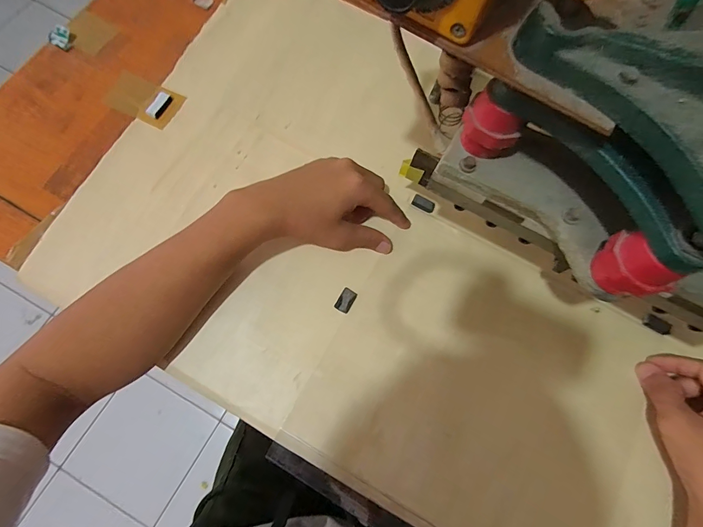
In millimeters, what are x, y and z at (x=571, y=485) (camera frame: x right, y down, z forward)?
(197, 200, 337)

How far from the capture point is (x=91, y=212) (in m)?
0.380

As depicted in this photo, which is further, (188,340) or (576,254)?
(188,340)

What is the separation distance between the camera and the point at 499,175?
10.52 inches

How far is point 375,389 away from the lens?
34.7cm

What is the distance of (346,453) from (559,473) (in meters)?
0.193

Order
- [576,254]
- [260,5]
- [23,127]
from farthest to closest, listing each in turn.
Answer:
1. [260,5]
2. [23,127]
3. [576,254]

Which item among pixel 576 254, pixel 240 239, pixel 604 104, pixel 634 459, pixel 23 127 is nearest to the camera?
pixel 604 104

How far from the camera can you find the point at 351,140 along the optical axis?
0.435m

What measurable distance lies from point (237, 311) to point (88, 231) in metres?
0.175

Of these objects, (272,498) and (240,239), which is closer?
(240,239)

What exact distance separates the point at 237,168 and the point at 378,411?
288 mm

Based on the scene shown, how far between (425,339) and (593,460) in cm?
18.3

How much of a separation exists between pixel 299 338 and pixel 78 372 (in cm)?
17.6

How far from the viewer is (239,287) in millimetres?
366

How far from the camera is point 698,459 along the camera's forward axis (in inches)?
11.73

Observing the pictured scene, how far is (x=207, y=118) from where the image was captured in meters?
0.416

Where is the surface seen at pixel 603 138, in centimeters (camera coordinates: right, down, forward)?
(13.9, -6.9, 20.9)

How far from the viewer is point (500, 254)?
0.386 meters

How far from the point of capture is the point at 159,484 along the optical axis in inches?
40.28

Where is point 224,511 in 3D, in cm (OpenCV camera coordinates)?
(-17.4, 34.1, 51.2)

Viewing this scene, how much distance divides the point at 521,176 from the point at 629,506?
30.8cm

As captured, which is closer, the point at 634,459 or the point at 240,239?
the point at 240,239
